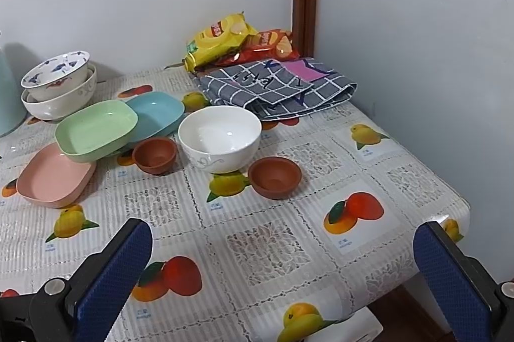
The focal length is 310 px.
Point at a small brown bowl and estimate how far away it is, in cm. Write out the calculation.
Location: (275, 177)
Endpoints: (248, 178), (301, 178)
Span in pixels = 301 − 248 = 53 px
Actual span ≈ 7.2 cm
Depth = focal length × actual span / span in pixels = 310 × 7.2 / 53 = 42.1 cm
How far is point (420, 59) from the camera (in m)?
0.58
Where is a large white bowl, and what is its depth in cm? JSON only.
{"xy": [220, 139], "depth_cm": 48.9}
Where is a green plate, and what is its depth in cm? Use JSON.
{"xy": [89, 135], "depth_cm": 45.9}
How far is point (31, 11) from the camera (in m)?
0.52
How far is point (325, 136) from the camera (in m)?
0.52
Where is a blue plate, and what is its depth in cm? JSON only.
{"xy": [158, 110], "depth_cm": 56.3}
